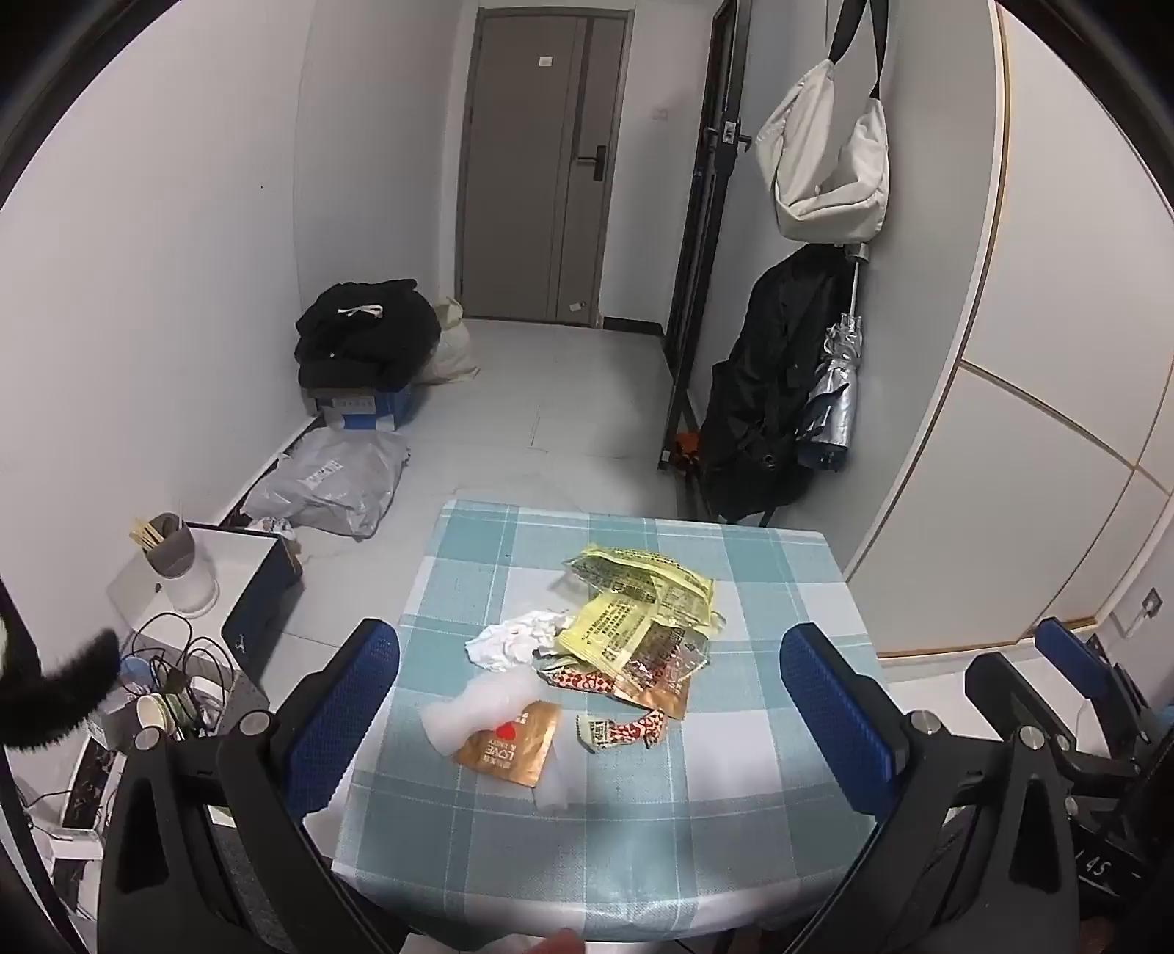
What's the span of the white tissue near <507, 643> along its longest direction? 8.5 centimetres
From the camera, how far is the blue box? 129.9 centimetres
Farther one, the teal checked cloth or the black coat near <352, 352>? the black coat
